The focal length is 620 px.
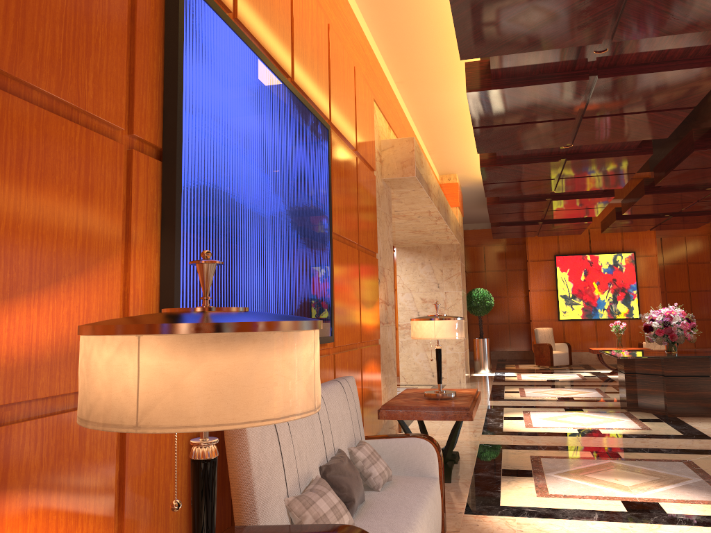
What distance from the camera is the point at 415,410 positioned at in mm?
4681

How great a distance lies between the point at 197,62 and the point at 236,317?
1609 mm

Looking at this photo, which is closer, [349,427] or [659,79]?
[349,427]

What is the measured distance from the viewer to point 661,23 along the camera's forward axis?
4.30 metres

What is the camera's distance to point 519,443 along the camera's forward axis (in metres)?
6.18

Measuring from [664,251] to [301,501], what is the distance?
17.9 m

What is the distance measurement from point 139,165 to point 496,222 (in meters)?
12.5

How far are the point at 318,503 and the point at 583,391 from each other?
357 inches

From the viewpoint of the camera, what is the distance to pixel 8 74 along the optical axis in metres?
1.52

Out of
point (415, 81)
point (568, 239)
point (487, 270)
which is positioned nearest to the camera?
point (415, 81)

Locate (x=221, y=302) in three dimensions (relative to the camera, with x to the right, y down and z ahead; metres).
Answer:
(-0.54, 0.24, 2.46)

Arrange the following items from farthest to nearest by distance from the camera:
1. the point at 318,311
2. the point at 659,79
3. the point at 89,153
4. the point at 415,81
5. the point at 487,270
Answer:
1. the point at 487,270
2. the point at 415,81
3. the point at 659,79
4. the point at 318,311
5. the point at 89,153

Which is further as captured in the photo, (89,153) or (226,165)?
(226,165)

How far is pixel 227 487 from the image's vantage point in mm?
2541

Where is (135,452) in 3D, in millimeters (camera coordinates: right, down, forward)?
(-692, 663, 1938)

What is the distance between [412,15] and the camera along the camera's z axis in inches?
234

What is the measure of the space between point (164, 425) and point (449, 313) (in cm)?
1150

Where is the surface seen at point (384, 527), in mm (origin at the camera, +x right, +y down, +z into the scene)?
(122, 1208, 2597)

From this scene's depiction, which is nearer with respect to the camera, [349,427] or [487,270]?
[349,427]

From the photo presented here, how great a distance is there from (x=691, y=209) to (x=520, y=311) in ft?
23.4

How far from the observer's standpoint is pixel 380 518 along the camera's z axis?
2.70 m

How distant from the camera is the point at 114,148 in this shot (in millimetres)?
1914

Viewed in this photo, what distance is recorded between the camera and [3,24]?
150 centimetres
